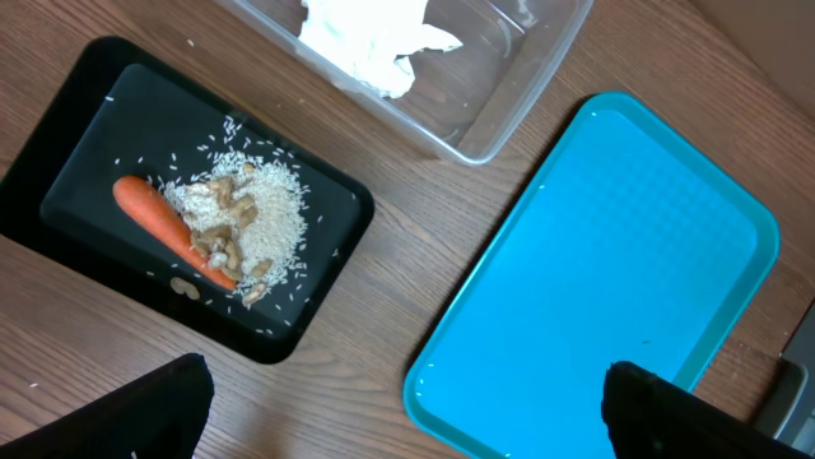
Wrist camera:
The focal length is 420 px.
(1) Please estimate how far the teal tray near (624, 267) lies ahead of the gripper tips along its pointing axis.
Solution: 33.0 centimetres.
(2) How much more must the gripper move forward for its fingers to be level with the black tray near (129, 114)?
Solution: 30.6 centimetres.
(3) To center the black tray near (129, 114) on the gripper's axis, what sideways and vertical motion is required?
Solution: 25.3 centimetres to the left, then 0.4 centimetres up.
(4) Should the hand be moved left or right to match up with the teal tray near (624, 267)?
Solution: Right.
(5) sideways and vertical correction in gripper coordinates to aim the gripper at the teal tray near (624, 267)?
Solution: 24.2 centimetres to the right, then 16.9 centimetres down.
